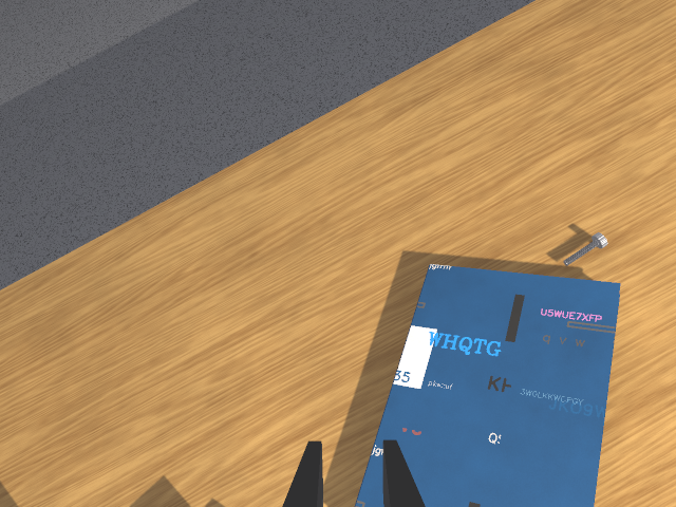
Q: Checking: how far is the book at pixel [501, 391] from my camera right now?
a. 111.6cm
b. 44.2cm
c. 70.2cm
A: b
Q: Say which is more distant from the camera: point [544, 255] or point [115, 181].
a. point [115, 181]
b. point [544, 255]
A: a
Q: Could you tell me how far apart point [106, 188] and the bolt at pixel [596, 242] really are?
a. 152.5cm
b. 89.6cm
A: a
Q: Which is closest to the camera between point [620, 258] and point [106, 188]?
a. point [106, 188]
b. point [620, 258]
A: b
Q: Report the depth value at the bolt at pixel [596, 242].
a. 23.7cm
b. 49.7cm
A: b
